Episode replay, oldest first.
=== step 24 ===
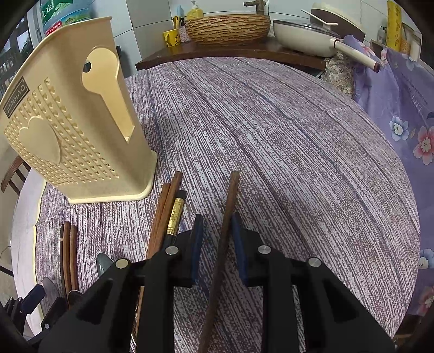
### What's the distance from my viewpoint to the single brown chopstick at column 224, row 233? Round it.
12 cm from the camera.

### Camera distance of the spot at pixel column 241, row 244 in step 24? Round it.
That's 8 cm.

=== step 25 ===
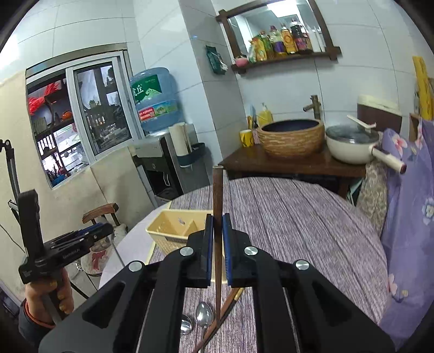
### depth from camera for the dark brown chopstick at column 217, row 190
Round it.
Roughly 12 cm from the viewpoint.

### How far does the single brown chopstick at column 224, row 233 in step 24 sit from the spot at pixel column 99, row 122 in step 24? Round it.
approx 12 cm

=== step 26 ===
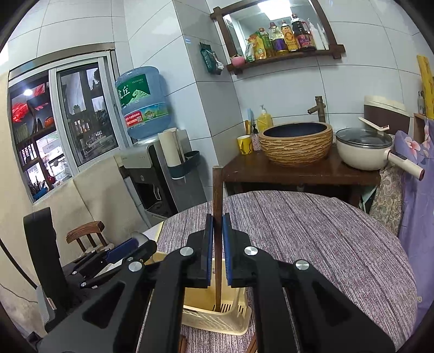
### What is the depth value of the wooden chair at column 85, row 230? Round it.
Roughly 61 cm from the viewpoint.

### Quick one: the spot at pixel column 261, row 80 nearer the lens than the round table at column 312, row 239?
No.

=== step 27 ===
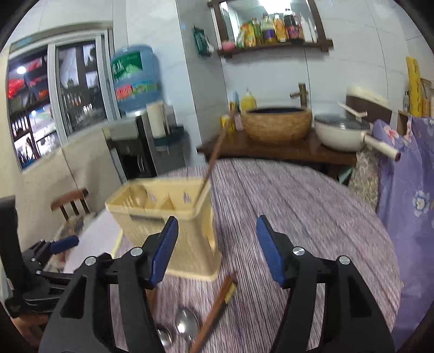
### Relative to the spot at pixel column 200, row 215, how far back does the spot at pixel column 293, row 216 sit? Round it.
16 cm.

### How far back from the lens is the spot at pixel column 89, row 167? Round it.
79 cm, roughly.

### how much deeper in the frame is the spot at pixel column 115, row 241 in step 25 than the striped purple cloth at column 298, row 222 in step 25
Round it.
Something like 26 cm.

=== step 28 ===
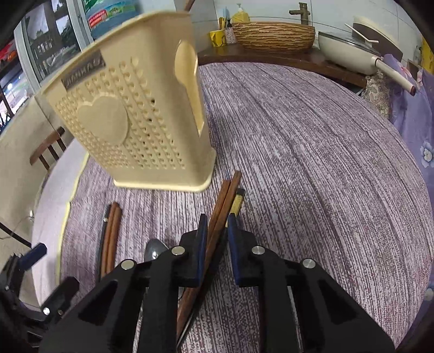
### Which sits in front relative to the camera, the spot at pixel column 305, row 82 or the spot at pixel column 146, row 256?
the spot at pixel column 146, row 256

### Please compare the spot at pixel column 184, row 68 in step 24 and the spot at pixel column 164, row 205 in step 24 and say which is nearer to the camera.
The spot at pixel column 164, row 205 in step 24 is closer.

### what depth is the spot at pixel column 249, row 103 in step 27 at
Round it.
Looks like 101 cm.

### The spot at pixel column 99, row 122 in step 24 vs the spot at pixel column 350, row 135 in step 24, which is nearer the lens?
The spot at pixel column 99, row 122 in step 24 is closer.

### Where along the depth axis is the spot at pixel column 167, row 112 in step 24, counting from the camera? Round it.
The depth is 23 cm.

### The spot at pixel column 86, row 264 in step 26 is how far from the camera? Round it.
The spot at pixel column 86, row 264 in step 26 sits about 13 cm away.

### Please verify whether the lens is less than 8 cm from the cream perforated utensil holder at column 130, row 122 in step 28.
No.

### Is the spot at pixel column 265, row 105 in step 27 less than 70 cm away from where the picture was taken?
No.

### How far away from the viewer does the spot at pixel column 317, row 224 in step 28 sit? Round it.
About 12 cm.

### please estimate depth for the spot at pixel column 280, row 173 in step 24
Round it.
About 15 cm from the camera.

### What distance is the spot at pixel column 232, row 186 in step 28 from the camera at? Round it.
Roughly 16 cm from the viewpoint.

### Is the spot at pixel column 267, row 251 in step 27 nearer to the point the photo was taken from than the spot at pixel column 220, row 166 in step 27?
Yes.

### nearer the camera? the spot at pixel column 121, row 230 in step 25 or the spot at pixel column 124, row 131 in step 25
Closer: the spot at pixel column 121, row 230 in step 25

